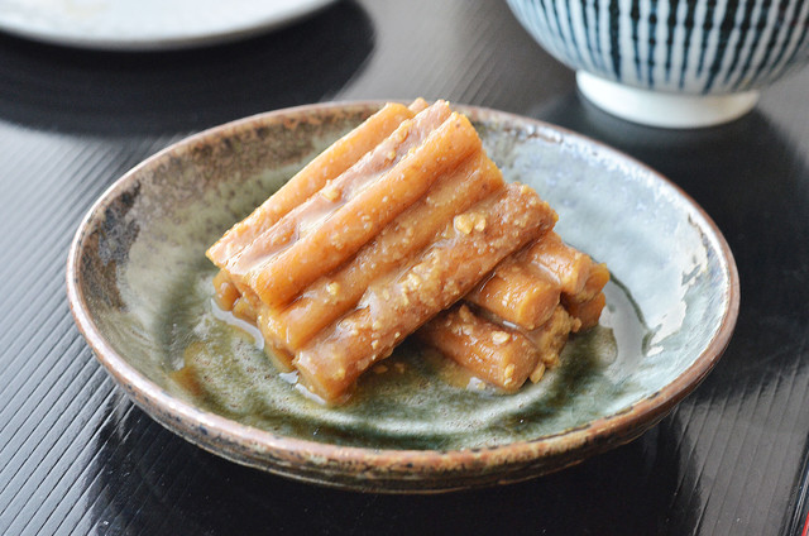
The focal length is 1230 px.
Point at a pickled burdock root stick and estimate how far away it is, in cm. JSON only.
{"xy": [422, 288], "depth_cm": 22.3}
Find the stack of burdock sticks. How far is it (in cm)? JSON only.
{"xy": [408, 258], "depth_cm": 22.7}
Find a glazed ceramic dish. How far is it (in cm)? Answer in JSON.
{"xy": [416, 386], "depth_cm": 22.6}
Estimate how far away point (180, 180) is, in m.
0.257
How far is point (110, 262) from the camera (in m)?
0.236
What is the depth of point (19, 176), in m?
0.295
